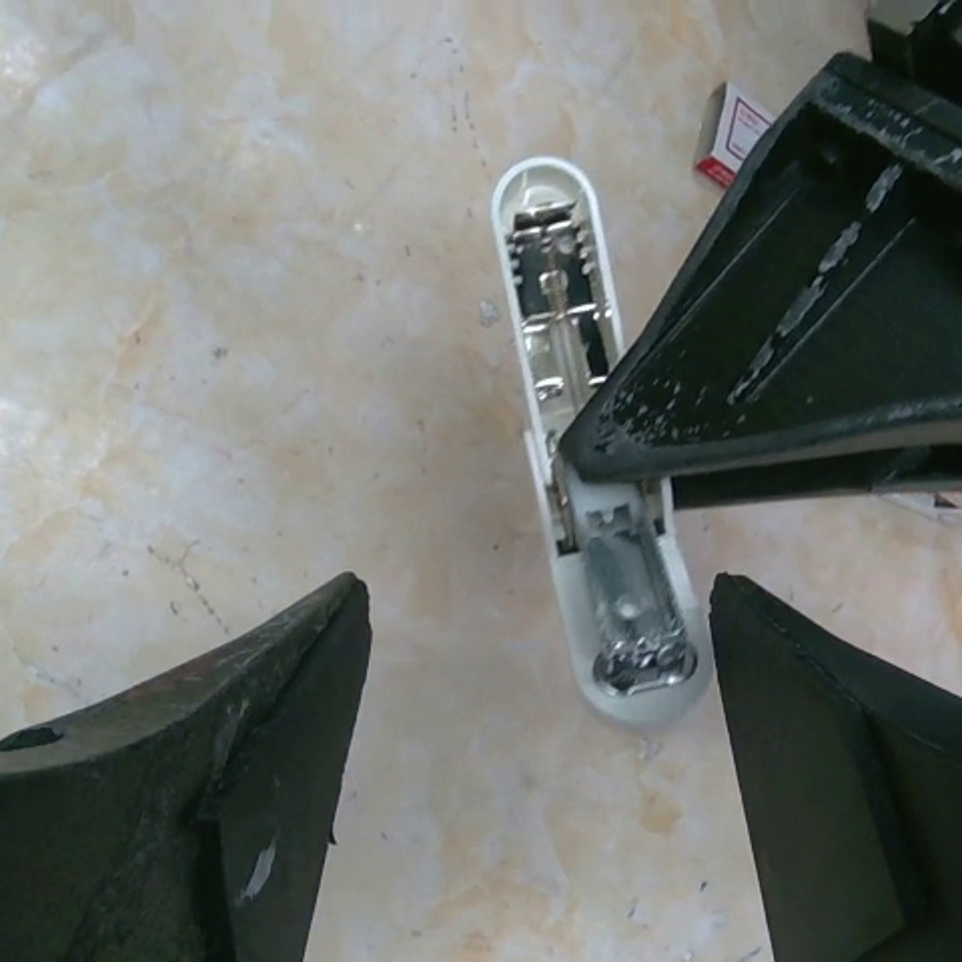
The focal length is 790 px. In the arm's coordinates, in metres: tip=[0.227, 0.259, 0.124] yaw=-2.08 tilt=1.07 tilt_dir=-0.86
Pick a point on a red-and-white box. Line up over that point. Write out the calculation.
Red-and-white box: pixel (736, 121)
Where the gripper would land: (355, 579)
Gap right in the picture ≈ 0.149 m
Gap up in the picture ≈ 0.189 m
Picture right, in the arm's axes = (cos(yaw), sin(yaw)) = (cos(-2.08), sin(-2.08)) = (-0.487, -0.873)
Picture up, in the arm's axes = (-sin(yaw), cos(yaw)) = (0.873, -0.487)
Move = gap right · picture right + gap up · picture up = 0.149 · (-0.487, -0.873) + 0.189 · (0.873, -0.487) = (0.092, -0.222) m
Target = tip + move = (0.227, 0.259) + (0.092, -0.222) = (0.319, 0.037) m
Length of the move = √(0.092² + (-0.222)²) = 0.240 m
Lined up before moving (within 0.02 m)? 0.240 ≥ 0.02, so no
